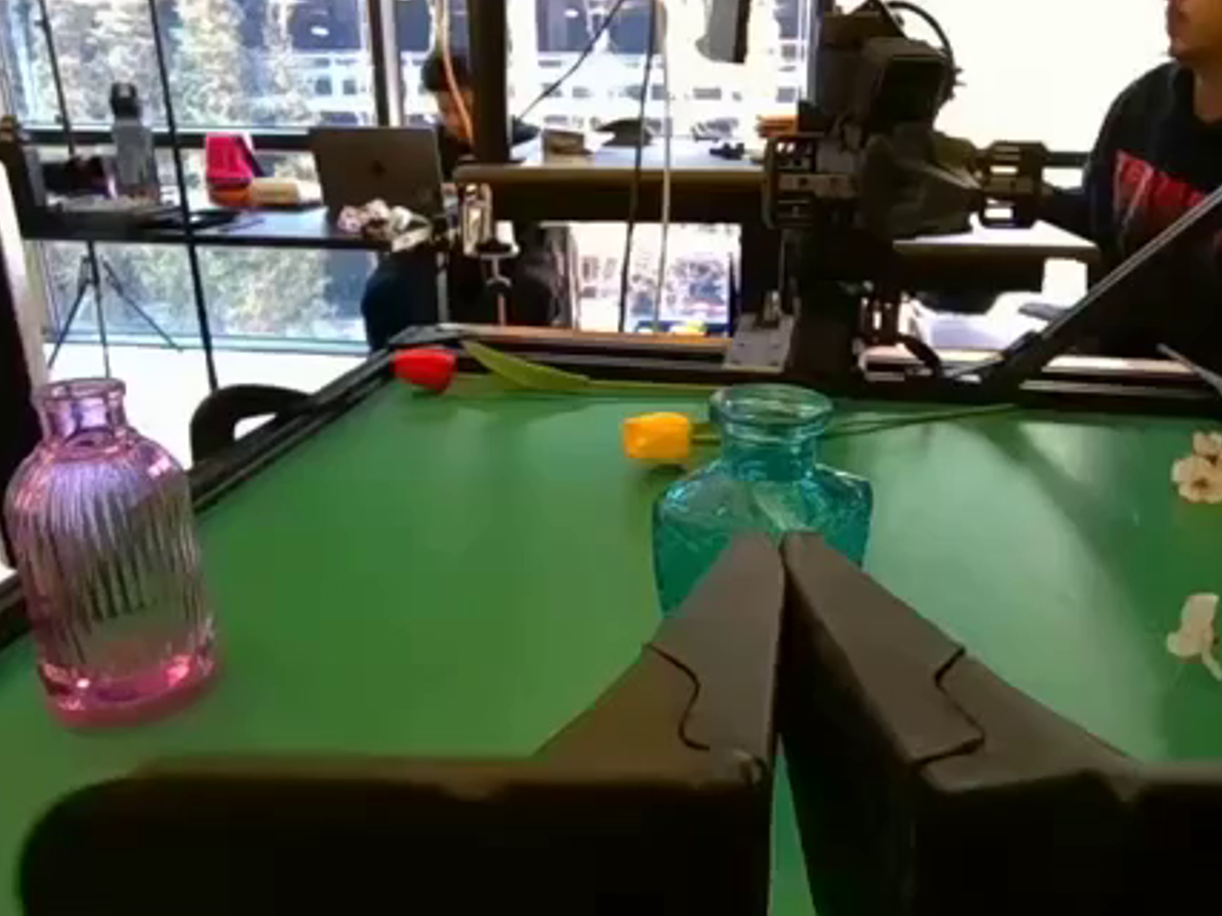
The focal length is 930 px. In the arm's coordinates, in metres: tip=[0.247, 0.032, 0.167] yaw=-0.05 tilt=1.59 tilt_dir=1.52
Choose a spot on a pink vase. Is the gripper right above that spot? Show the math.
Pink vase: at (98, 496)
Spot straight below the gripper: below the picture
Offset right in the picture ≈ -0.231 m
Offset up in the picture ≈ 0.215 m
Picture right, in the arm's axes = (cos(yaw), sin(yaw)) = (cos(-0.05), sin(-0.05)) = (0.999, -0.050)
Picture up, in the arm's axes = (-sin(yaw), cos(yaw)) = (0.050, 0.999)
Move = offset right × picture right + offset up × picture up = -0.231 × (0.999, -0.050) + 0.215 × (0.050, 0.999) = (-0.220, 0.226) m
Target = tip + move = (0.247, 0.032) + (-0.220, 0.226) = (0.027, 0.258) m
Length of the move = √((-0.220)² + 0.226²) = 0.315 m
Lined up (within 0.02 m)? 0.315 ≥ 0.02, so no
